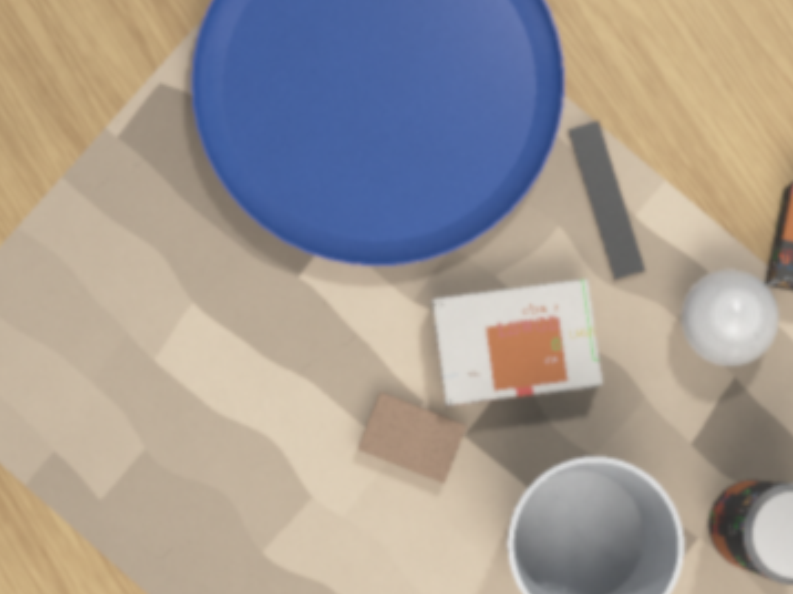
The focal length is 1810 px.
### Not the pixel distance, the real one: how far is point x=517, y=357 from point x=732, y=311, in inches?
5.0 in

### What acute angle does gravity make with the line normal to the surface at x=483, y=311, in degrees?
0 degrees

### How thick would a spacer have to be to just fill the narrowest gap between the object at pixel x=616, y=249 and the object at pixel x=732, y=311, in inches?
1.3 in

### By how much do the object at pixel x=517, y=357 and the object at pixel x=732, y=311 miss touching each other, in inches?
2.0 in

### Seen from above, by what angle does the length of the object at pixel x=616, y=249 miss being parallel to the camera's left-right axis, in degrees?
73 degrees

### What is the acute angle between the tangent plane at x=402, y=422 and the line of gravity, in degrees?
90 degrees

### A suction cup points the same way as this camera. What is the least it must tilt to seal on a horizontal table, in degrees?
5 degrees

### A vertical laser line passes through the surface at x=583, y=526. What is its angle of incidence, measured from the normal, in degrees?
0 degrees

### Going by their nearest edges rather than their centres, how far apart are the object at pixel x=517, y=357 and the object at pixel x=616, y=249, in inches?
0.7 in

